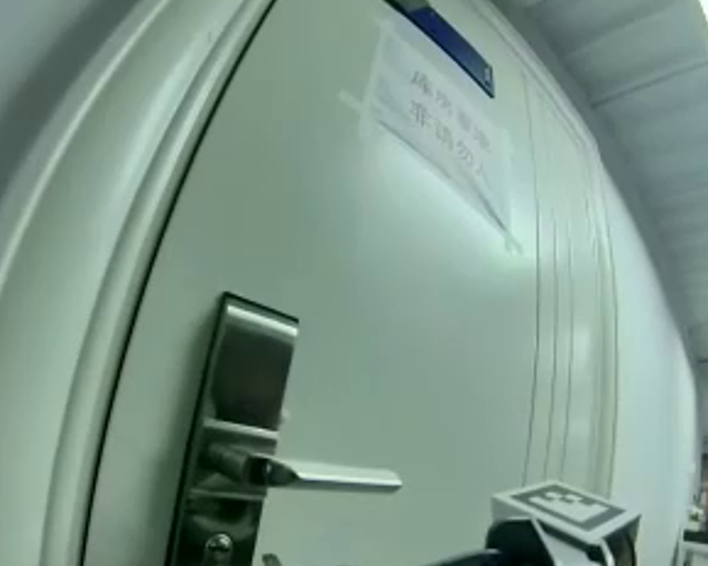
Query: Am I right that the spot at <618, 425> is closer to the camera than the spot at <295, 251>, or not? (Y/N)
Result: N.
Query: depth check: the spot at <199, 89> beyond the spot at <209, 481>? (Y/N)
Result: Y.
Query: I need the depth offset of the lock near <238, 444> relative to the spot at <55, 430>, please. (in mm)
Result: 67
Query: What is the depth value of the spot at <621, 109> (mm)?
Result: 1494
